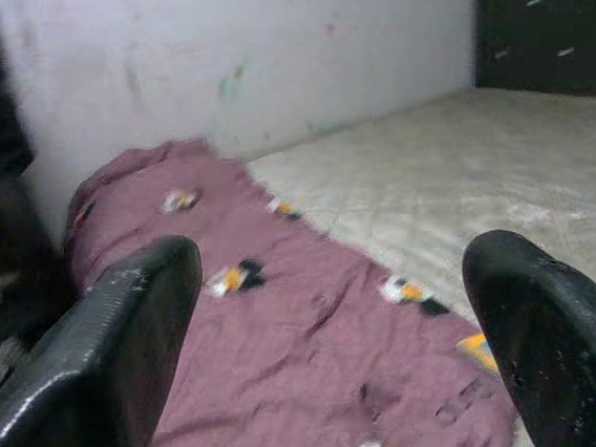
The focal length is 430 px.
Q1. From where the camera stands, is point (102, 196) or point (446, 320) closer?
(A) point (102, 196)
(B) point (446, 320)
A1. (B) point (446, 320)

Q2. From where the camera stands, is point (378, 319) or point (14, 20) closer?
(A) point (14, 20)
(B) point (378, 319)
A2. (B) point (378, 319)

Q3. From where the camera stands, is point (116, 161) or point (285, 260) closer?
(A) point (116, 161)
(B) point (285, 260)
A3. (B) point (285, 260)

